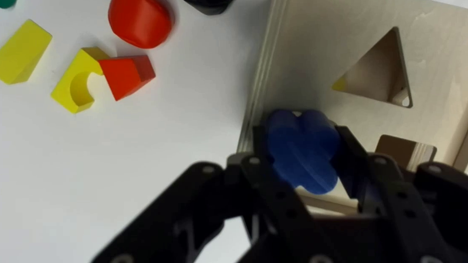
How long would the yellow wedge be if I held it up to a ruler?
A: 66 millimeters
B: 95 millimeters
C: 46 millimeters
A: 66 millimeters

Ranking the yellow wedge and the dark blue clover-shaped block by distance from the camera, which comes out farther?
A: the dark blue clover-shaped block
B: the yellow wedge
B: the yellow wedge

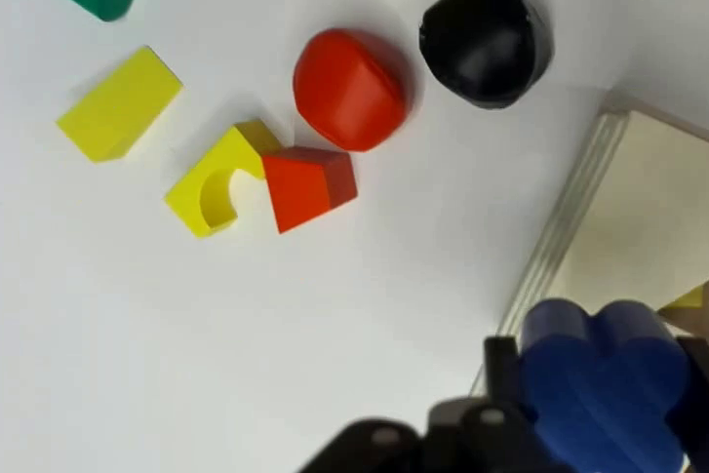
Ranking the four-lobed blue block and the yellow wedge by distance from the camera, which comes out farther?
A: the yellow wedge
B: the four-lobed blue block
A: the yellow wedge

